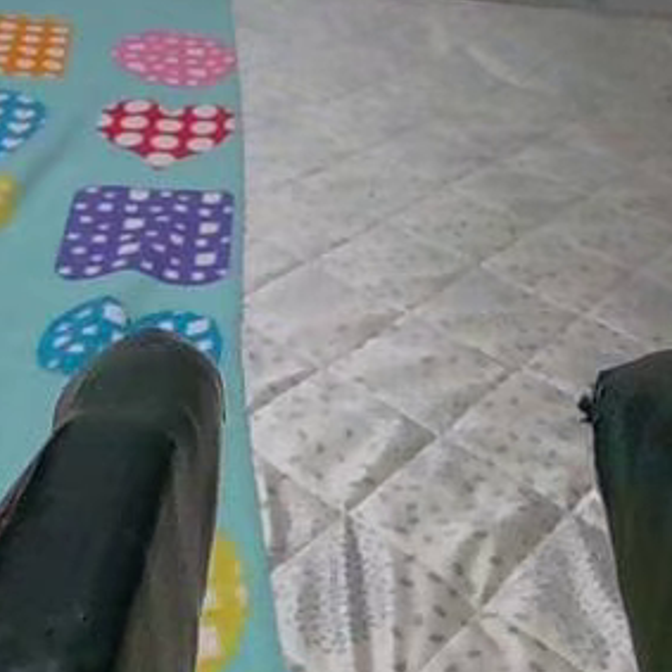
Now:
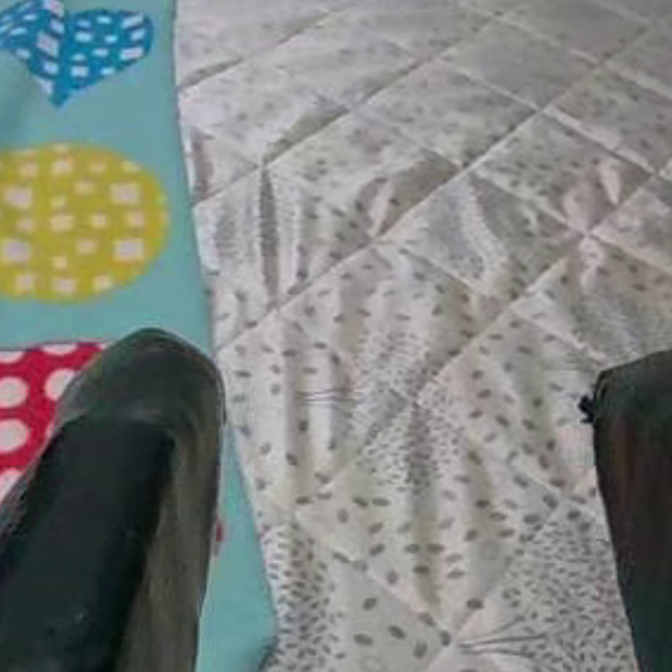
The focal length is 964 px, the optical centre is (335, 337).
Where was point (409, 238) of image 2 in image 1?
[518, 610]
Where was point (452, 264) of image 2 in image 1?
[571, 647]
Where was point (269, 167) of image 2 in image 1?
[353, 514]
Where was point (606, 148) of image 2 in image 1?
out of view
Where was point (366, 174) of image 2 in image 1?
[462, 521]
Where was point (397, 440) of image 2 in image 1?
out of view
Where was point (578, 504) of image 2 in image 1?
out of view
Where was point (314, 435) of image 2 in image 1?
out of view
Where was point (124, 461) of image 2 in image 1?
on the gripper
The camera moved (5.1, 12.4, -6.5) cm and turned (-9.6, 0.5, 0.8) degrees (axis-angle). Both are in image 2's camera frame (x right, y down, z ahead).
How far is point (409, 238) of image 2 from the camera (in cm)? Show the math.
Match in image 1: (518, 610)
Lens distortion: small
Corrected for the turn = (518, 610) rotated by (9.6, -0.5, -0.8) degrees = (506, 439)
Shift in y = 439 − 238 = 201 px
Pixels from centre = 439 − 337 = 102 px
Depth = (focal length × move down − pixels from centre × move ahead) ÷ shift = (964 × 12.4 − 102 × (-6.5)) ÷ 201 = (11953.6 − (-663)) ÷ 201 = 12616.6 ÷ 201 = 62.8 cm
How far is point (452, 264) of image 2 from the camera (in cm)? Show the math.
Match in image 1: (571, 647)
Lens distortion: small
Corrected for the turn = (571, 647) rotated by (9.6, -0.5, -0.8) degrees = (556, 473)
Shift in y = 473 − 264 = 209 px
Pixels from centre = 473 − 337 = 136 px
Depth = (focal length × move down − pixels from centre × move ahead) ÷ shift = (964 × 12.4 − 136 × (-6.5)) ÷ 209 = (11953.6 − (-884)) ÷ 209 = 12837.6 ÷ 209 = 61.4 cm
